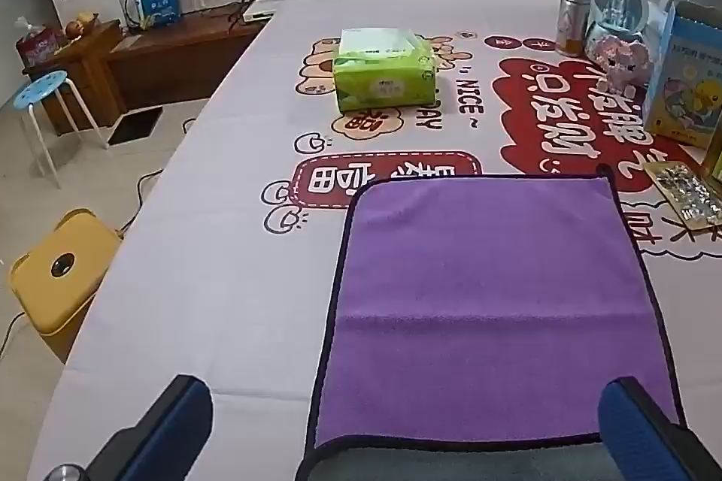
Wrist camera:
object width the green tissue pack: 136mm
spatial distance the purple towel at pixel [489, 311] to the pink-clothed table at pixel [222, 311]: 241mm
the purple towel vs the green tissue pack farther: the green tissue pack
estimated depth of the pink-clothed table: 404mm
